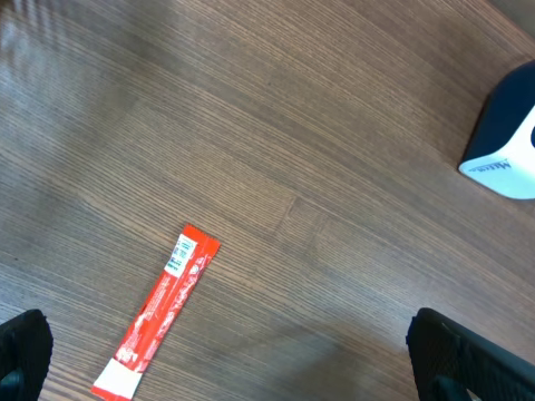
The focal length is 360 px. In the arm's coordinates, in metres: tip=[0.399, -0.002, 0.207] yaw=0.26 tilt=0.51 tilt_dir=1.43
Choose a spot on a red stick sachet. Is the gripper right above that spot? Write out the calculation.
Red stick sachet: at (162, 314)
Spot straight below the gripper: (175, 243)
Offset right in the picture: about -0.010 m
Offset up in the picture: about -0.060 m
Picture right, in the arm's axes = (cos(yaw), sin(yaw)) = (cos(0.26), sin(0.26)) = (0.966, 0.257)
Picture up, in the arm's axes = (-sin(yaw), cos(yaw)) = (-0.257, 0.966)
Move = offset right * picture right + offset up * picture up = -0.010 * (0.966, 0.257) + (-0.060) * (-0.257, 0.966) = (0.006, -0.061) m
New position = tip + move = (0.399, -0.002) + (0.006, -0.061) = (0.405, -0.063) m
Distance to move = sqrt(0.006^2 + (-0.061)^2) = 0.061 m
Lined up (within 0.02 m)? 0.061 >= 0.02, so no
